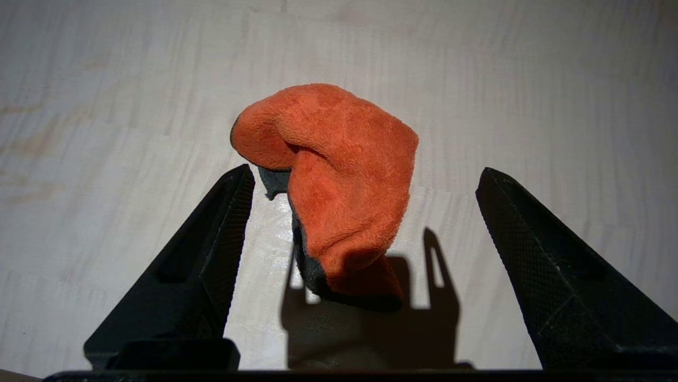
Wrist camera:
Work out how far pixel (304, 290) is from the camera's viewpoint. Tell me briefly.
The camera depth at pixel (304, 290) is 26.3 cm.
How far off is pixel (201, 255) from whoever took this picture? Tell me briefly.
Pixel (201, 255) sits 8.2 cm from the camera.
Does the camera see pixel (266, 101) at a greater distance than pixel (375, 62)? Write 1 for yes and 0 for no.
0
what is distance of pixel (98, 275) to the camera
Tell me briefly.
In camera coordinates, pixel (98, 275) has a depth of 26.8 cm.
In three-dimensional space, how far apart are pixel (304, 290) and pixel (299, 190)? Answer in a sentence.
A straight line from pixel (304, 290) to pixel (299, 190) would be 8.2 cm long.
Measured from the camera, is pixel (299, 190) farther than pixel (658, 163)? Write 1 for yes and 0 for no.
0
